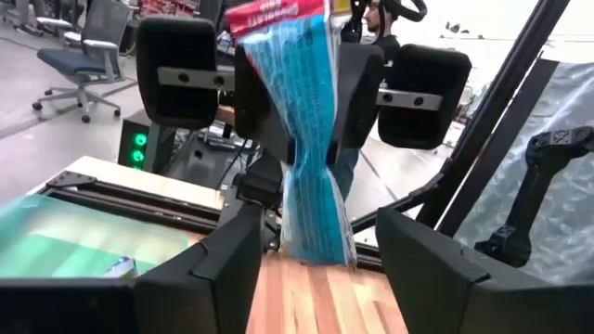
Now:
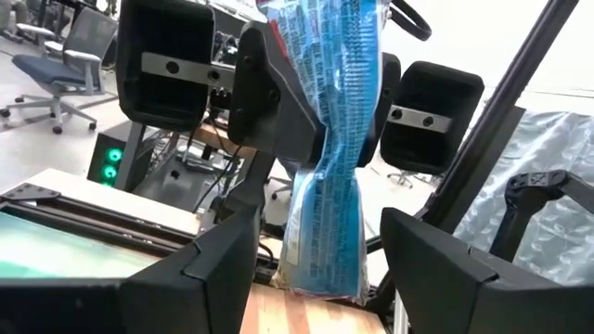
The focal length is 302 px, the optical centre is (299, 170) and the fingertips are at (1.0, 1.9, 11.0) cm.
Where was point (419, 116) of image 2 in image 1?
[409, 97]
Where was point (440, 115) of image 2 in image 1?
[431, 94]
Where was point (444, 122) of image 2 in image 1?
[434, 101]
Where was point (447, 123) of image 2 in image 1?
[438, 101]
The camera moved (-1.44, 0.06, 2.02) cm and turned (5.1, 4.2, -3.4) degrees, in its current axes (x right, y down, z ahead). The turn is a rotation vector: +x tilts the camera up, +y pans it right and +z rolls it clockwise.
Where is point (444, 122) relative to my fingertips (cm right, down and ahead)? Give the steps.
In image 1: (434, 101)
Lens distortion: small
With the camera's turn undone = (434, 101) rotated by (-5.1, -4.2, 3.4) degrees = (409, 137)
Disparity in x = 409 − 444 = -35 px
Pixels from centre = 409 − 299 = 110 px
Depth = (focal length × move right − pixels from centre × move ahead) ÷ disparity = (302 × (-1.44) − 110 × 2.02) ÷ (-35) = (-434.88 − 222.2) ÷ (-35) = -657.08 ÷ (-35) = 18.8 cm
Right of the camera = (x − centre x) × depth ÷ focal length = (444 − 299) × 18.8 ÷ 302 = 9.0 cm
Down from the camera = (y − centre y) × depth ÷ focal length = (122 − 170) × 18.8 ÷ 302 = -3.0 cm
Offset = (right, down, depth) − fingertips = (9.0, -3.0, 18.8) − (1.0, 1.9, 11.0) = (8.0, -4.9, 7.8) cm
Is that point where the fingertips would close? no
